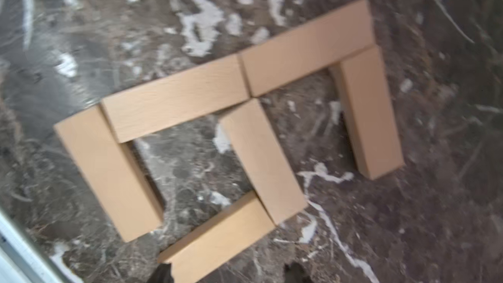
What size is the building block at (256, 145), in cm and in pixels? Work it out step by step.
Physical size ≈ 9.0 cm
Edge pixels: (236, 107), (293, 214)
Size in the image = √((293 - 236)² + (214 - 107)²) = 121 px
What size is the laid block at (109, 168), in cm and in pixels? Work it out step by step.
Physical size ≈ 8.9 cm
Edge pixels: (76, 113), (148, 231)
Size in the image = √((148 - 76)² + (231 - 113)²) = 138 px
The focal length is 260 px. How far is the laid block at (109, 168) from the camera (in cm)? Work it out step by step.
Distance = focal length · physical size / size in the image = 260 · 8.9 / 138 = 16.8 cm
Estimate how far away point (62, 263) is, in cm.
19.7
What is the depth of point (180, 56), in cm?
17.4
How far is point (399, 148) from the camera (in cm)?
19.5
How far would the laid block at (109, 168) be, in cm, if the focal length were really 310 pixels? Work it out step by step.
Distance = focal length · physical size / size in the image = 310 · 8.9 / 138 = 20.0 cm
